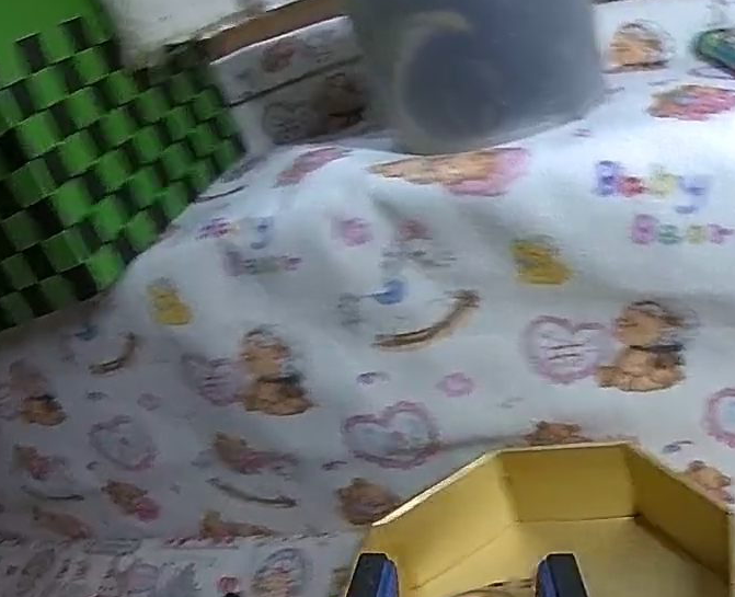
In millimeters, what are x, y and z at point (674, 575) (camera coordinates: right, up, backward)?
(102, -92, -195)

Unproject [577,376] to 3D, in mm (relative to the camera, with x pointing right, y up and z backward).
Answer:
(69, -25, -213)

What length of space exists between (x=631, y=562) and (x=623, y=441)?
0.043 m

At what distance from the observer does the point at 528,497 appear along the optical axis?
236 mm

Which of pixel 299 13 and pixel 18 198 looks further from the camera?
pixel 299 13

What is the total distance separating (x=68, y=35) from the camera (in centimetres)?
21.4

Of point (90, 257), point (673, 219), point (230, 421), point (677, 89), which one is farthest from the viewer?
point (230, 421)

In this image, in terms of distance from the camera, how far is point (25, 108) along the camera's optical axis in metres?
0.195

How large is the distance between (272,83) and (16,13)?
0.138 meters

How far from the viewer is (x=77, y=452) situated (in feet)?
0.997

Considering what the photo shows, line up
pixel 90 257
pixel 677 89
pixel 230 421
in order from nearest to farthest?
1. pixel 677 89
2. pixel 90 257
3. pixel 230 421

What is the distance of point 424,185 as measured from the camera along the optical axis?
19.4 centimetres

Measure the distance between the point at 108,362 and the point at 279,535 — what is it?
0.357 ft

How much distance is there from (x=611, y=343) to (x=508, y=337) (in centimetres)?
3.4

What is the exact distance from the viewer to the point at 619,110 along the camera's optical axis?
0.634 ft

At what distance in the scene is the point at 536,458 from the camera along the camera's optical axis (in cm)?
22.4

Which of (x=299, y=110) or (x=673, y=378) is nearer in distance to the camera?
(x=673, y=378)

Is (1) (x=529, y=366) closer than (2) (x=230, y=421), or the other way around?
(1) (x=529, y=366)

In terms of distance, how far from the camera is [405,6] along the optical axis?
18.8 centimetres

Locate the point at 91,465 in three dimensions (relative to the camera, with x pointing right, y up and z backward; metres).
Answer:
(-0.139, -0.077, -0.306)

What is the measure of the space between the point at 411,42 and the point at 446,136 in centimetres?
3.2

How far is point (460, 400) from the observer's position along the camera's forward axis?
230 millimetres

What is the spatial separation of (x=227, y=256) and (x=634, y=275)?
131mm
